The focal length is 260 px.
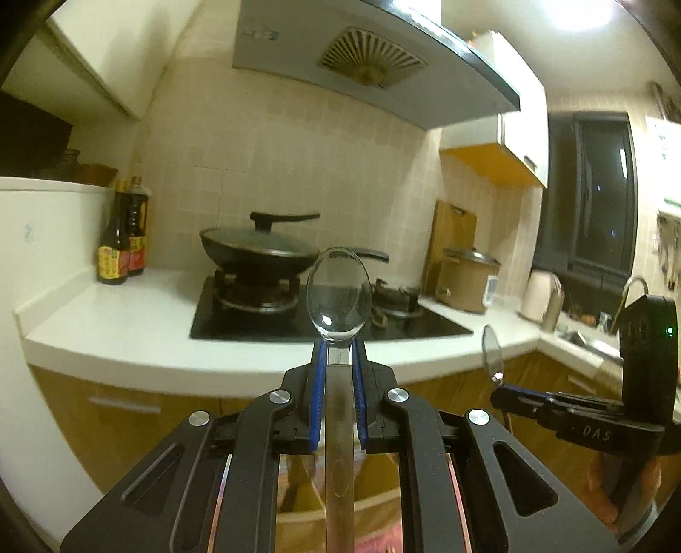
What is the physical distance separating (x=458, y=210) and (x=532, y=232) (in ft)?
1.858

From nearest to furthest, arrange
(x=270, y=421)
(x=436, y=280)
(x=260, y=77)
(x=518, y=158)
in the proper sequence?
(x=270, y=421)
(x=260, y=77)
(x=518, y=158)
(x=436, y=280)

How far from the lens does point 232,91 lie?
0.685 m

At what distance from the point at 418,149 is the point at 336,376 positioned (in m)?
1.182

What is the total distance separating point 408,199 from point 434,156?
274 mm

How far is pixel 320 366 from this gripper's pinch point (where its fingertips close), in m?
0.032

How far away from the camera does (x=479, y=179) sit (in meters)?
1.236

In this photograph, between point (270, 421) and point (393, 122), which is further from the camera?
point (393, 122)

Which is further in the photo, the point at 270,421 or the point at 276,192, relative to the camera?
the point at 276,192

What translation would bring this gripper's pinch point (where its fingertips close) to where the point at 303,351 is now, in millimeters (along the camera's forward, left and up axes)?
(317, 65, -86)

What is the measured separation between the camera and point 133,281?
567mm

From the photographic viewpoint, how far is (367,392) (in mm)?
84

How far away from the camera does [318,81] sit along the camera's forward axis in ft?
2.515

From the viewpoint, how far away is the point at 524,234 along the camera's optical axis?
1.223 meters

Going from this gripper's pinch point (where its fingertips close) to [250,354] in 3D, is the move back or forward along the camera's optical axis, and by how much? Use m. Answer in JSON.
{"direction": "forward", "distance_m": 0.264}

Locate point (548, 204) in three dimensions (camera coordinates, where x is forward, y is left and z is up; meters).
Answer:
(1.300, -1.410, 0.530)

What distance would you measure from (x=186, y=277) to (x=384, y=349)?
61.8cm

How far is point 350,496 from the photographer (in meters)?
0.091

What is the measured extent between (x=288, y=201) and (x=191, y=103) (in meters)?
0.534

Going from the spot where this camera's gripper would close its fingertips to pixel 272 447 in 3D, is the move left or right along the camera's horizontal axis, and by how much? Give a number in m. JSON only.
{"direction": "left", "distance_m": 0.019}

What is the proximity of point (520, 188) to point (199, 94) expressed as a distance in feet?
5.296

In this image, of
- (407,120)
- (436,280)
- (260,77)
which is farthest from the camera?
(436,280)

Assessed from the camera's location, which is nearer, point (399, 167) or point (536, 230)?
point (399, 167)

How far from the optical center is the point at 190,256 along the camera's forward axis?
2.613 feet

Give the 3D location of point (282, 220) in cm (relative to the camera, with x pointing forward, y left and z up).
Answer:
(63.4, 14.6, 15.7)

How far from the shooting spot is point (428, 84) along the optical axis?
0.663 meters

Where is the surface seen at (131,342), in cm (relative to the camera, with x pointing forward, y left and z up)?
(31.4, 33.8, -9.7)
